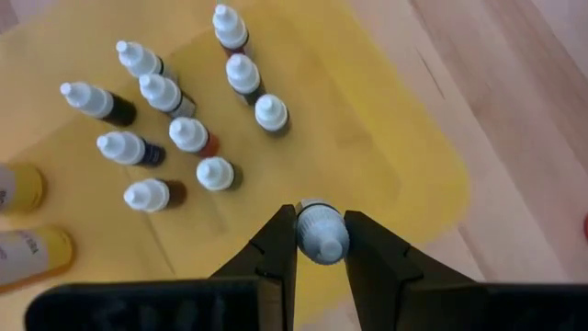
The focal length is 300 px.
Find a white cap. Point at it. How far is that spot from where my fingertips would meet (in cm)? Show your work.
Where the fingertips would meet: at (324, 220), depth ≈ 11.0 cm
White cap: at (321, 219), depth ≈ 9.2 cm
Forward = object depth - fingertip depth = 9.2 - 11.0 = -1.8 cm
Right of the fingertips ≈ -0.3 cm
Down from the fingertips ≈ -0.3 cm
Total distance = √(forward² + right² + down²) = √((-1.8)² + (-0.3)² + (-0.3)²) = 1.8 cm
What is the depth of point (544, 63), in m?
0.20
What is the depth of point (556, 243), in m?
0.19
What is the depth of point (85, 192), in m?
0.20
